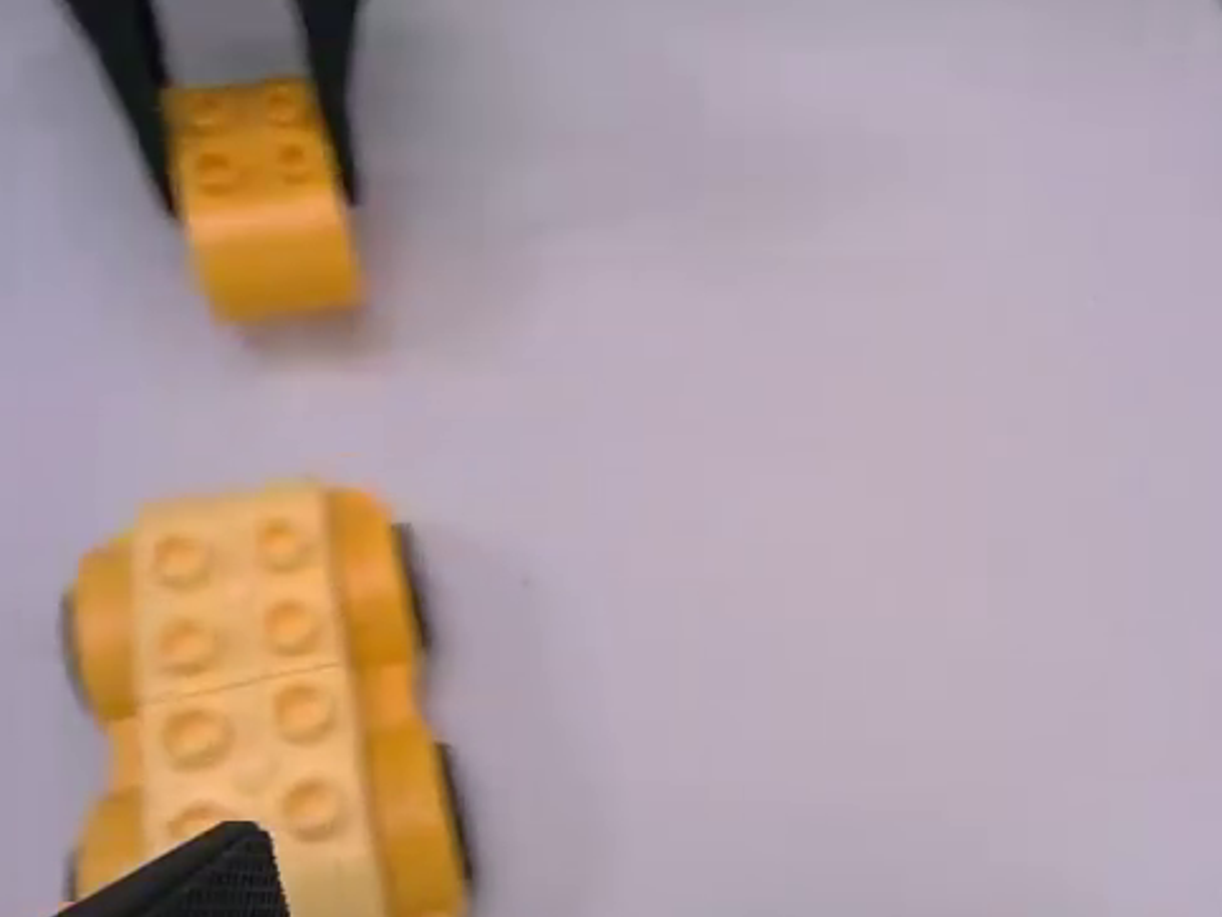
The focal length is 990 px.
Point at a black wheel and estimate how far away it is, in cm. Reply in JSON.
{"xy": [450, 776], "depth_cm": 19.0}
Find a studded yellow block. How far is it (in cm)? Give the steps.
Position in the image: (258, 195)
Edge pixels: (242, 87), (279, 314)
Apparent size = √((279 - 242)² + (314 - 87)²) = 230 px
Physical size ≈ 5.4 cm
Distance = focal length · physical size / apparent size = 990 · 5.4 / 230 = 23.2 cm
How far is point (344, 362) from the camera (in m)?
0.247
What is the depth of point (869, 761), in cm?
22.2
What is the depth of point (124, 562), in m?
0.177
